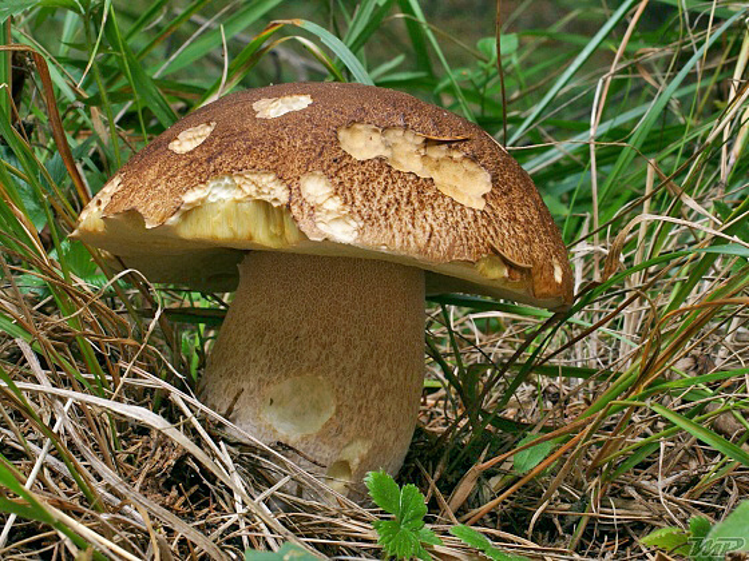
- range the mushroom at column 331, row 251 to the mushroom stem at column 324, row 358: 4.3 centimetres.
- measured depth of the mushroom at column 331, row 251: 28.2 centimetres.
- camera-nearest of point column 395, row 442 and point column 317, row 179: Point column 317, row 179.
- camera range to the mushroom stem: 31.2 centimetres.
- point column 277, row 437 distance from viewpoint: 31.0 centimetres.
